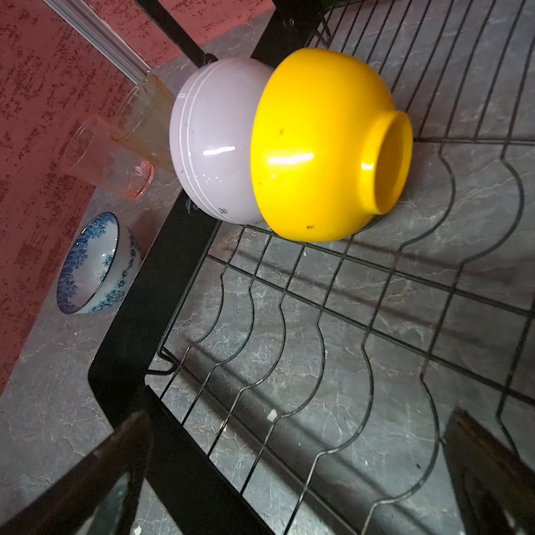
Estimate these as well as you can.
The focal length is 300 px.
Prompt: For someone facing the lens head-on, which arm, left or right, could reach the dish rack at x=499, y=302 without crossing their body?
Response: left

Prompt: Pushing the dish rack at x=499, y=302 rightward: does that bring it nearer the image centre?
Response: no

